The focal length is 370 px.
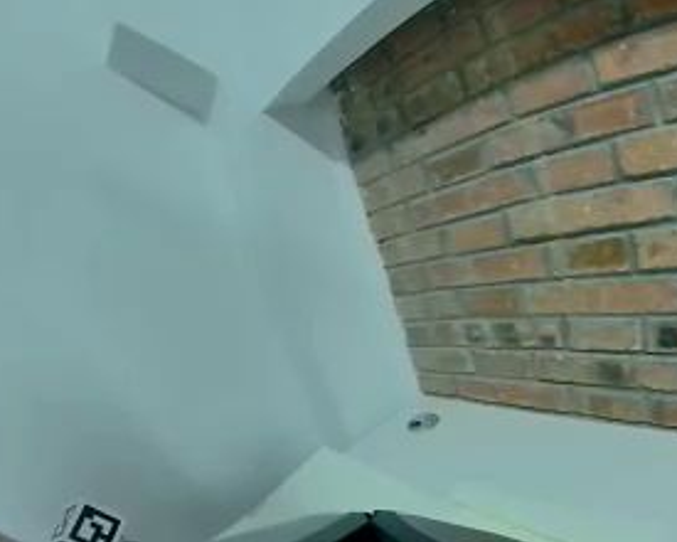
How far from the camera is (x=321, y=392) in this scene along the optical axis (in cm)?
73.9

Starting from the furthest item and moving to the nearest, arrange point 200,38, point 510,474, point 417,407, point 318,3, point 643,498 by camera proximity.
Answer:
point 417,407
point 200,38
point 318,3
point 510,474
point 643,498

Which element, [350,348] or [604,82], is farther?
[350,348]

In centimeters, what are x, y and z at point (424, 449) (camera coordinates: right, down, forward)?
(15.2, 31.7, 59.8)

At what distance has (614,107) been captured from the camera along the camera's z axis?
14.93 inches

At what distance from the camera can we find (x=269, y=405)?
2.515 ft

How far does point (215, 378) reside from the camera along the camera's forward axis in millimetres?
724

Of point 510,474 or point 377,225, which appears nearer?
point 510,474

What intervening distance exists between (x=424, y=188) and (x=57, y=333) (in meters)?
0.713

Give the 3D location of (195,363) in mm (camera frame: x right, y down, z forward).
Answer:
(-289, 178, 711)

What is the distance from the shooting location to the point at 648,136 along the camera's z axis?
356mm

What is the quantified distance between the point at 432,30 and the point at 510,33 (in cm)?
13.6

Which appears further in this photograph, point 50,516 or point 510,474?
point 50,516

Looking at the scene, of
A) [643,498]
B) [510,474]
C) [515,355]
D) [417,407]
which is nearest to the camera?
[643,498]

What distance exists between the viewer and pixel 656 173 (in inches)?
14.12

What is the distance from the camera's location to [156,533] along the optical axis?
0.619m

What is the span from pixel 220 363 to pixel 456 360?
480 mm

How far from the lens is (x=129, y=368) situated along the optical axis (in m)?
0.652

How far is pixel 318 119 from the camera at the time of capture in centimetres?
75.2

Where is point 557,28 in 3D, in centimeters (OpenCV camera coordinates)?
(27.0, -32.5, 40.3)

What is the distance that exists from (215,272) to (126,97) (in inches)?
15.92

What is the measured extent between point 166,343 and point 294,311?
260mm

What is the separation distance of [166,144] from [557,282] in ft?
2.494
